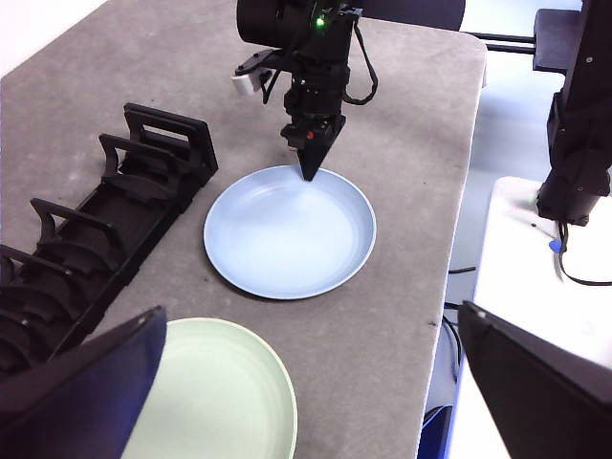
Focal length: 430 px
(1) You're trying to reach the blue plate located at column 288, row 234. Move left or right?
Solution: Left
